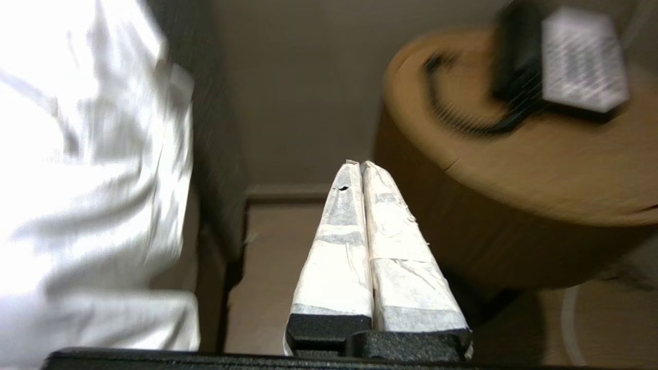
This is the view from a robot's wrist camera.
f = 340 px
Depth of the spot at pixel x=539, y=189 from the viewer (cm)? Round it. Approximately 36 cm
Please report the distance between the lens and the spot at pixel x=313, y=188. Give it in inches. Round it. Approximately 41 in
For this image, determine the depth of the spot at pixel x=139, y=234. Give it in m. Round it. Approximately 0.34 m
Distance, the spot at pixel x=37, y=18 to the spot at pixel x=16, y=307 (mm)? Approximately 258 mm
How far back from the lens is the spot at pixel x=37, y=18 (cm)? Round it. Approximately 30 cm
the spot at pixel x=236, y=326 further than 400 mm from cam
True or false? True
